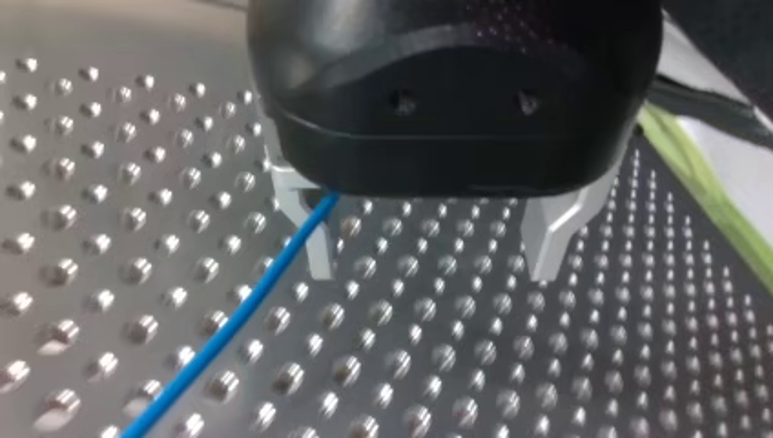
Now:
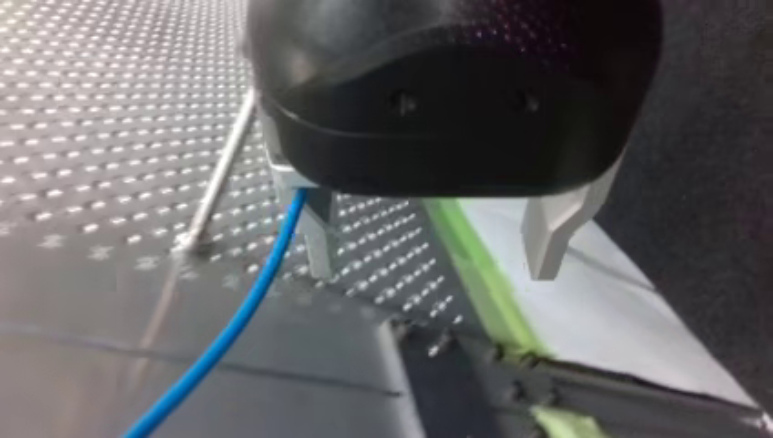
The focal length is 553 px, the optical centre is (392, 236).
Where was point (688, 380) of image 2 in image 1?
[700, 80]
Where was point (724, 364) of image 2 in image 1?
[725, 72]
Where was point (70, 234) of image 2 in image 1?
out of view
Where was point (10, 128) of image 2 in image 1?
out of view
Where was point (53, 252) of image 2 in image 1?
out of view
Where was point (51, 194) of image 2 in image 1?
out of view
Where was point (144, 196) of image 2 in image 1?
out of view
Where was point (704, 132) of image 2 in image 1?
out of view
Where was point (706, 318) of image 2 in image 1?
[712, 37]
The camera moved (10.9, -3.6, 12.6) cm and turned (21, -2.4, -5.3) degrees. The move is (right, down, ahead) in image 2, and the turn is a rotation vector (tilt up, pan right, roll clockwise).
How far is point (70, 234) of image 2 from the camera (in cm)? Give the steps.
Same point in image 1: out of view, so can't triangulate
Depth by eye ≈ 25.5 cm
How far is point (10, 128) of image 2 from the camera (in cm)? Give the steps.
Same point in image 1: out of view, so can't triangulate
Depth by eye ≈ 29.5 cm
